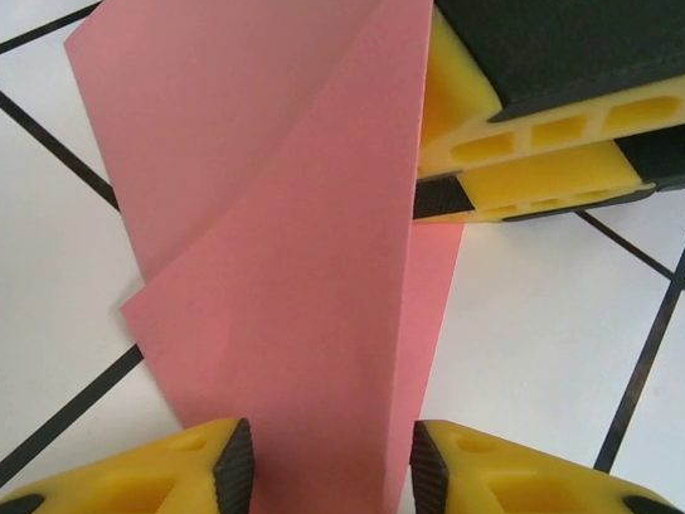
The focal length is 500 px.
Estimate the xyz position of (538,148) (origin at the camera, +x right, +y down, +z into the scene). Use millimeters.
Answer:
(33, -18, 85)

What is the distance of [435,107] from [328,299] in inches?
1.50

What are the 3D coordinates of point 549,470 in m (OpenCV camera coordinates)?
(0.029, 0.030, 0.071)

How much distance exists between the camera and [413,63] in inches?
2.95

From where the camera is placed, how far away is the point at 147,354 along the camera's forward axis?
0.109 metres

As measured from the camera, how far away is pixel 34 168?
0.127 m

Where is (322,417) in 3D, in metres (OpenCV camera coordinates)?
(-0.004, 0.030, 0.093)

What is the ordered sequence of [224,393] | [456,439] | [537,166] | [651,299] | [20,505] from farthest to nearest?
1. [651,299]
2. [537,166]
3. [224,393]
4. [456,439]
5. [20,505]

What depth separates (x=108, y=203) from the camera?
4.99 inches

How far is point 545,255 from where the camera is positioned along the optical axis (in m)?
0.151

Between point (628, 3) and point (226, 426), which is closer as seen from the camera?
point (628, 3)

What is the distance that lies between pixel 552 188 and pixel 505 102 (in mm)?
66

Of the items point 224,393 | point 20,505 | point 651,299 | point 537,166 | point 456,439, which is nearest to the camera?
point 20,505

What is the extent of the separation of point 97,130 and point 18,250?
0.041m

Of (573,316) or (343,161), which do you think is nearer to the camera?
(343,161)

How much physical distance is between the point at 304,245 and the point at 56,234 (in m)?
0.068

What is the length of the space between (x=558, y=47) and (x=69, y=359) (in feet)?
0.355

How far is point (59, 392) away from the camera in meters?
0.102

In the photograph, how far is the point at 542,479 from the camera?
0.071 m

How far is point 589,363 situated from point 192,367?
0.103 m

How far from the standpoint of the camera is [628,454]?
125 mm

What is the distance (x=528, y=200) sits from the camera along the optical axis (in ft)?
0.420

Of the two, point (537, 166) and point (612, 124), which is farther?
point (537, 166)
